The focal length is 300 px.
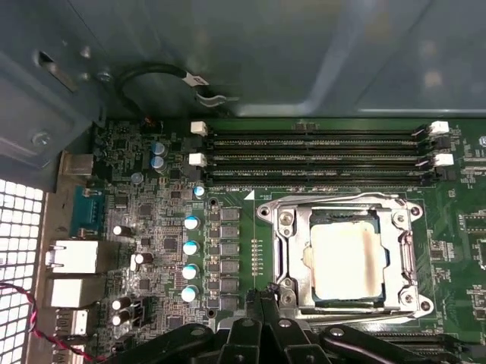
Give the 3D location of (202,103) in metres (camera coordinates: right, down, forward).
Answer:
(-0.025, -0.051, 0.187)

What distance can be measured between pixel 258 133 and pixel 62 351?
0.169 m

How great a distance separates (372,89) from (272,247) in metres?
0.109

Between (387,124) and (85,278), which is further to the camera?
(387,124)

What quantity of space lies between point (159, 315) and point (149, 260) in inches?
1.32

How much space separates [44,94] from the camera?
0.395 feet

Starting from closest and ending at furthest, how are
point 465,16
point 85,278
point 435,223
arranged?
point 465,16 < point 85,278 < point 435,223

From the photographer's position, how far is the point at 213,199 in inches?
7.58

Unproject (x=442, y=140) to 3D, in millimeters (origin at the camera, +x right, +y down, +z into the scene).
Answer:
(121, -27, 179)

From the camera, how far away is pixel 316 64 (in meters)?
0.151

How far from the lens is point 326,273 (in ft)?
0.571

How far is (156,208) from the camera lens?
7.55 inches

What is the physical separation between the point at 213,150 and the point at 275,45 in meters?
0.076

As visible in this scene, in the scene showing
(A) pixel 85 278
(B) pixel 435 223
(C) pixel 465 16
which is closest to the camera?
(C) pixel 465 16

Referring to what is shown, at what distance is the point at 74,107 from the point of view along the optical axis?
13.6 cm

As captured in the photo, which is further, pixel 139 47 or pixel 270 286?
pixel 270 286

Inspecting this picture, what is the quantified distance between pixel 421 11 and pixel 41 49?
14.6 centimetres

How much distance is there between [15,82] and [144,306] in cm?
12.7

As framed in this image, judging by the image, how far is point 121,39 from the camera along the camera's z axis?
5.08 inches

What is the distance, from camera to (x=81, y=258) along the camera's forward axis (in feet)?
0.516

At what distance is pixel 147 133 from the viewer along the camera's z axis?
202 millimetres

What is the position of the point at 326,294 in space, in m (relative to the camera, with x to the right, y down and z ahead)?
(0.048, 0.062, 0.172)

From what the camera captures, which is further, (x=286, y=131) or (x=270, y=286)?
(x=286, y=131)
